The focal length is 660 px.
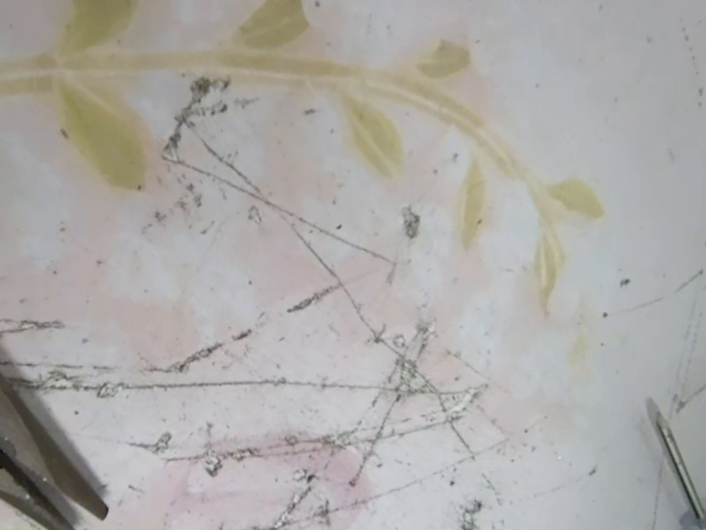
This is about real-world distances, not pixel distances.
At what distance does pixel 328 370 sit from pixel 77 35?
4.54 inches

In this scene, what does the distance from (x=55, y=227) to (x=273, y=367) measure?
0.075 metres

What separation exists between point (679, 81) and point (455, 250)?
0.356ft

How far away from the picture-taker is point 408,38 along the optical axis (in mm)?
199

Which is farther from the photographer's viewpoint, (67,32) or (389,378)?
(389,378)

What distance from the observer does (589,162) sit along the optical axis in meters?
0.251

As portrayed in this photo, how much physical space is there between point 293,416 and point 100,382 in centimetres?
6.2

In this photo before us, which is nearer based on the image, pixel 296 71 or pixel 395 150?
pixel 296 71

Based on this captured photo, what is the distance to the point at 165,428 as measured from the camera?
0.178 meters

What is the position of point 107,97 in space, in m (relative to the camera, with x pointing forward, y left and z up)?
(0.153, 0.060, 0.038)

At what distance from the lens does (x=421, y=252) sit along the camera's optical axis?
0.715ft

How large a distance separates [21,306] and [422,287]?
124mm

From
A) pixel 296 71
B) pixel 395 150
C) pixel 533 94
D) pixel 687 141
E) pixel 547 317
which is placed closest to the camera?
pixel 296 71

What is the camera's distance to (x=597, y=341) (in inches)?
10.78

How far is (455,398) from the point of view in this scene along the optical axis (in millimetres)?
239

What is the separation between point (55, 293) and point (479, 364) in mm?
148

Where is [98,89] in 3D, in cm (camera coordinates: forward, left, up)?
(15.2, 6.2, 4.0)

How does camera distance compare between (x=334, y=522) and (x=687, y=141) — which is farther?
(x=687, y=141)

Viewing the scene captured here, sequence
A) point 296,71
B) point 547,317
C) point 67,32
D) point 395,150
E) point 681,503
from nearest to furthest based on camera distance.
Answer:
point 67,32
point 296,71
point 395,150
point 547,317
point 681,503

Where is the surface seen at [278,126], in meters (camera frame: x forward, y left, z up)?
(0.181, 0.022, 0.035)

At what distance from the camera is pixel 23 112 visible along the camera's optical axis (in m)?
0.143

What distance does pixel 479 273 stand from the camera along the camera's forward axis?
23.4 cm

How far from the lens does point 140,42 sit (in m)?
0.156
